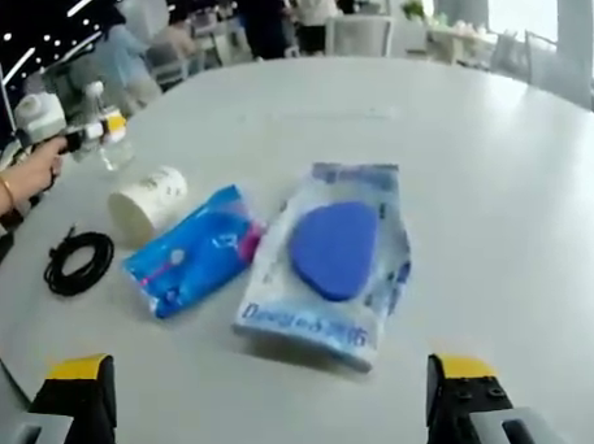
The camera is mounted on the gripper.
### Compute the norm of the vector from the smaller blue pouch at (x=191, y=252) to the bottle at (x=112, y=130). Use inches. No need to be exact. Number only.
12

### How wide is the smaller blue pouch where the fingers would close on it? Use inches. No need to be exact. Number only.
3

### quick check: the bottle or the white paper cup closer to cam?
white paper cup

